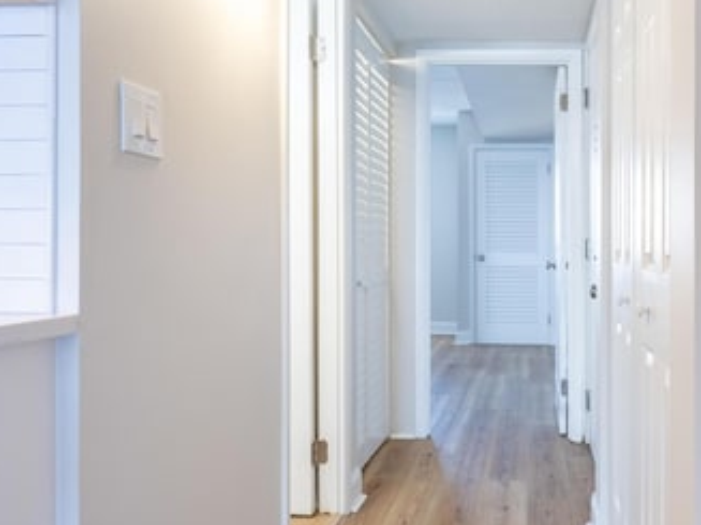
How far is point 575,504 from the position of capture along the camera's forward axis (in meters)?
3.20

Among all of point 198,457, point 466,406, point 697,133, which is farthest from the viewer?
point 466,406

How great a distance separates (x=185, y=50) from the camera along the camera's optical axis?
5.35ft

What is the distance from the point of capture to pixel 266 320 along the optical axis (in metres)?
2.19

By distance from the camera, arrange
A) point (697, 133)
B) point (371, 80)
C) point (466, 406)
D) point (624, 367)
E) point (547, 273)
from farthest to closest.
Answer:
point (547, 273) > point (466, 406) > point (371, 80) > point (624, 367) > point (697, 133)

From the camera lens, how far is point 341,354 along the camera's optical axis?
10.2 ft

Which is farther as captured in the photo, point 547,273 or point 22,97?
point 547,273

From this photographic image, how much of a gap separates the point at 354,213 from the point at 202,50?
5.41 feet

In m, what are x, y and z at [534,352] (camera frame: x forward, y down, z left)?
(7.94, 0.91, -1.88)

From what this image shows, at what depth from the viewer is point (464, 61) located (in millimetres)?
4280

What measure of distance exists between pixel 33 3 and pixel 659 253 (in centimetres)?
126

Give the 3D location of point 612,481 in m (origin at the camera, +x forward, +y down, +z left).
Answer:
(2.59, 0.73, -0.87)

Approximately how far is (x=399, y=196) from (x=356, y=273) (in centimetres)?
101

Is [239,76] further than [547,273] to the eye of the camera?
No

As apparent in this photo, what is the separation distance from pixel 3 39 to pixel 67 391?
0.55 m

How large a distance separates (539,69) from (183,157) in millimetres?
3871

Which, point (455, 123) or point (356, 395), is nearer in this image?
point (356, 395)

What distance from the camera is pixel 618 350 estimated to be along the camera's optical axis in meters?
2.46

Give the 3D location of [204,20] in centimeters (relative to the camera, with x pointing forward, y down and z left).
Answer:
(173, -52, 31)

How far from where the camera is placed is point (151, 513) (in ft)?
4.85

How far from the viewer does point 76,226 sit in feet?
4.09

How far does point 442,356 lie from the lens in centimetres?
755

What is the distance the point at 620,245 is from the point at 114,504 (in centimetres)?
165
